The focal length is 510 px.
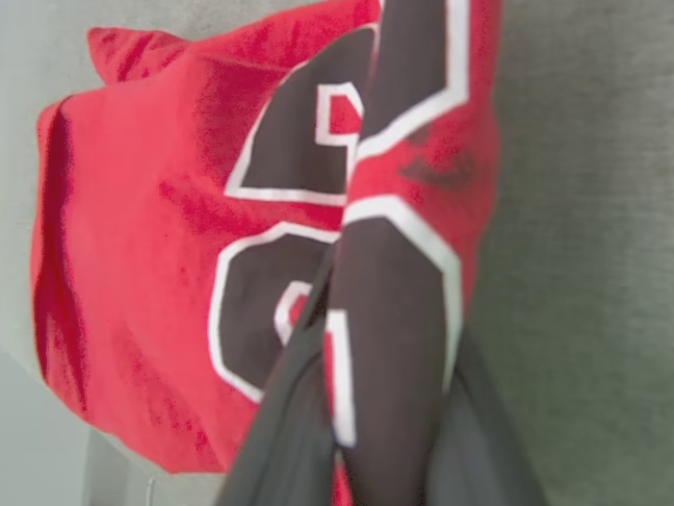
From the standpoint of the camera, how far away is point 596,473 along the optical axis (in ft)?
0.360

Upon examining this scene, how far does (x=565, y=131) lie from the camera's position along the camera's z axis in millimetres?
110

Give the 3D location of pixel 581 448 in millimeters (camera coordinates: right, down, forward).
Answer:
(54, 43, 111)

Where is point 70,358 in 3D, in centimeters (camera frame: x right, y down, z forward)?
(-10.6, 4.2, 21.3)

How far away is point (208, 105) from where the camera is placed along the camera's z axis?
14.0 centimetres

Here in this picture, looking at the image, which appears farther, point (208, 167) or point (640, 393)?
point (208, 167)

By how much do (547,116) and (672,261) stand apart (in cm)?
4.1

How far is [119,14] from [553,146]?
0.871 feet

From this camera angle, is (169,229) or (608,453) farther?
(169,229)

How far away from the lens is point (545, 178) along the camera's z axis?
0.372ft

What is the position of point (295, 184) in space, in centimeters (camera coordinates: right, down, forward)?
(-1.0, -1.6, 12.3)

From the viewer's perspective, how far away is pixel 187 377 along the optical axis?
145 mm

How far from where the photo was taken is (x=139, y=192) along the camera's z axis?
0.155m

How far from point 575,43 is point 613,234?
0.044 metres

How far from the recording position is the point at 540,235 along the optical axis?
4.52 inches

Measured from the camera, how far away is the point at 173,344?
14.6 cm

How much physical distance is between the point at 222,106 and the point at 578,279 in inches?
3.98

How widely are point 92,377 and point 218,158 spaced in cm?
11.9

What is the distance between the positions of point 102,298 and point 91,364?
35mm

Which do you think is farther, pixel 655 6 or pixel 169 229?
pixel 169 229

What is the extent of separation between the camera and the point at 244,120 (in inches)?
5.53
